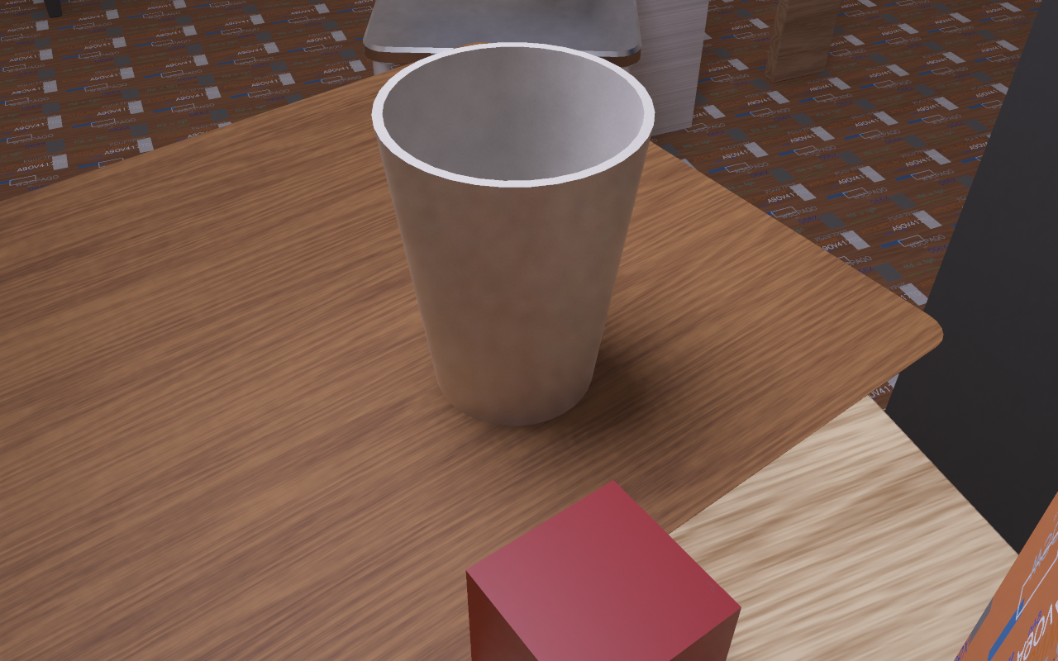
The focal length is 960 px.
| the cup at column 513, row 241 depth | 26.4 centimeters |
| viewer distance to the spot at column 1044, row 536 | 13.1 centimeters |
| the spot at column 989, row 144 depth (from camera) | 65.5 centimeters |
| deeper of the spot at column 407, row 122 and the spot at column 28, row 178 | The spot at column 28, row 178 |
| camera range to the spot at column 501, row 414 | 32.6 centimeters |
| the spot at column 493, row 644 depth estimate | 24.0 centimeters |
| the spot at column 171, row 513 camera depth | 30.2 centimeters |
